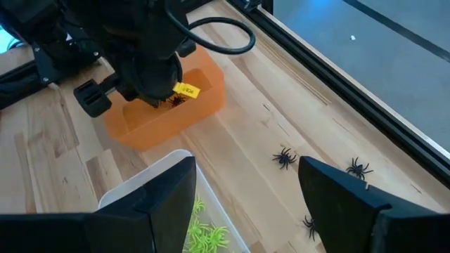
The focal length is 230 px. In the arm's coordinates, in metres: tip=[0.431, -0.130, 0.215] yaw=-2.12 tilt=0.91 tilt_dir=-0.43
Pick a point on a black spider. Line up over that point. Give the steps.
Black spider: pixel (285, 159)
Spot straight below the gripper: (262, 227)
Gap right in the picture ≈ 0.039 m
Gap up in the picture ≈ 0.092 m
Picture right, in the arm's axes = (cos(yaw), sin(yaw)) = (cos(-2.12), sin(-2.12)) = (-0.522, -0.853)
Picture up, in the arm's axes = (-sin(yaw), cos(yaw)) = (0.853, -0.522)
Move = gap right × picture right + gap up × picture up = 0.039 × (-0.522, -0.853) + 0.092 × (0.853, -0.522) = (0.058, -0.081) m
Goal = tip + move = (0.431, -0.130) + (0.058, -0.081) = (0.489, -0.211) m
Distance to move = √(0.058² + (-0.081)²) = 0.100 m
Lined up before moving (within 0.02 m)? 0.100 ≥ 0.02, so no
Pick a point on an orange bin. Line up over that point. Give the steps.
Orange bin: pixel (157, 120)
Spot straight below the gripper: (262, 227)
Gap right in the picture ≈ -0.139 m
Gap up in the picture ≈ 0.133 m
Picture right, in the arm's axes = (cos(yaw), sin(yaw)) = (cos(-2.12), sin(-2.12)) = (-0.522, -0.853)
Picture up, in the arm's axes = (-sin(yaw), cos(yaw)) = (0.853, -0.522)
Move = gap right × picture right + gap up × picture up = -0.139 × (-0.522, -0.853) + 0.133 × (0.853, -0.522) = (0.186, 0.049) m
Goal = tip + move = (0.431, -0.130) + (0.186, 0.049) = (0.617, -0.081) m
Distance to move = √(0.186² + 0.049²) = 0.192 m
Lined up before moving (within 0.02 m)? 0.192 ≥ 0.02, so no
